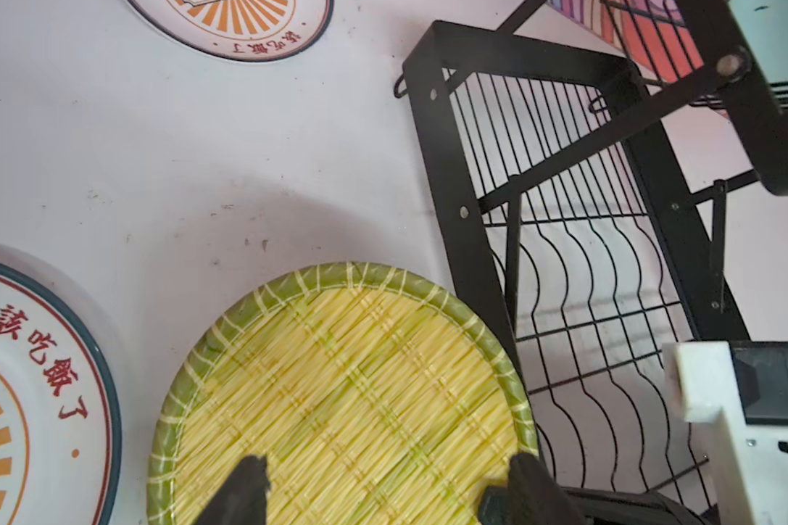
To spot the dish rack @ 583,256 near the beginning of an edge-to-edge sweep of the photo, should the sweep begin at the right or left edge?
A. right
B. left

A. right

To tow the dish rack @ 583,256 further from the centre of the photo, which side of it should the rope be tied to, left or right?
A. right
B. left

A. right

